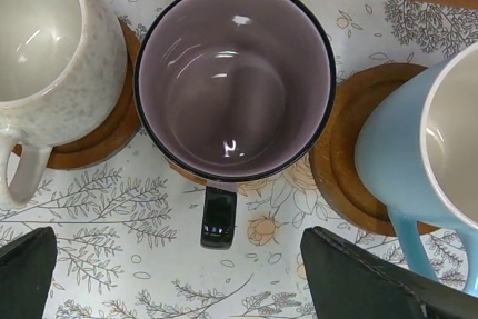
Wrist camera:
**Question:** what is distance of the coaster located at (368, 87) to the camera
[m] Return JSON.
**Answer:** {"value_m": 0.271}

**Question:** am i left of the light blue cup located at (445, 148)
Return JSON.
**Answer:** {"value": true}

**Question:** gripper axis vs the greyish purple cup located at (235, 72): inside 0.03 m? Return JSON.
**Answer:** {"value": false}

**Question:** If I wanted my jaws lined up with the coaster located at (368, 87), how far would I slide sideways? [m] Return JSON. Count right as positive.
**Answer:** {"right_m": 0.118}

